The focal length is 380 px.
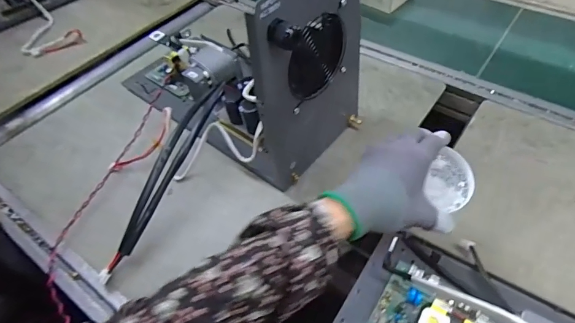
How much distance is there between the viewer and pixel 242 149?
0.596 metres

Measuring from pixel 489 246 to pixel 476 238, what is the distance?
18 millimetres

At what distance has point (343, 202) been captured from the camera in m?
0.329

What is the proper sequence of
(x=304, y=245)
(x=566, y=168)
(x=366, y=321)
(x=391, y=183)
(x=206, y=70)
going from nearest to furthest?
(x=304, y=245), (x=391, y=183), (x=366, y=321), (x=566, y=168), (x=206, y=70)

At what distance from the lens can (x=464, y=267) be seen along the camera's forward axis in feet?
1.503

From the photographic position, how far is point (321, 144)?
1.985ft

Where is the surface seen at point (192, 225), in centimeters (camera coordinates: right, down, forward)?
(-14.3, 9.8, 60.6)

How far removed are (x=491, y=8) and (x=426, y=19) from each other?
160mm

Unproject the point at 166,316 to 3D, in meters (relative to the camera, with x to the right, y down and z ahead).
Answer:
(-0.091, 0.118, 0.307)

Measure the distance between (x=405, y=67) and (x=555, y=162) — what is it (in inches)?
12.71

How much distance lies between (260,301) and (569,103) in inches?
25.52

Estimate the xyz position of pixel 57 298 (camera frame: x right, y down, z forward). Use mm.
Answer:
(-306, 184, 553)

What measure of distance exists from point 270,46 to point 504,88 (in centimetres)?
50.7

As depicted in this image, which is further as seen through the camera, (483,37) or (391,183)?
(483,37)

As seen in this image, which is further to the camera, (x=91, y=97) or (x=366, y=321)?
(x=91, y=97)

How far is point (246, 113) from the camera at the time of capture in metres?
0.614

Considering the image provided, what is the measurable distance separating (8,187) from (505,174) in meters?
0.792

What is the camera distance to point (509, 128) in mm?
618

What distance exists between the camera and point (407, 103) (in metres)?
0.686

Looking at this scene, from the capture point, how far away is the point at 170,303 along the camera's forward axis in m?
0.309

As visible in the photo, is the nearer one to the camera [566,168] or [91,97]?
[566,168]

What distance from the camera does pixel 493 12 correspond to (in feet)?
2.738

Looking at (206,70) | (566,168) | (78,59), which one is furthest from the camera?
(78,59)
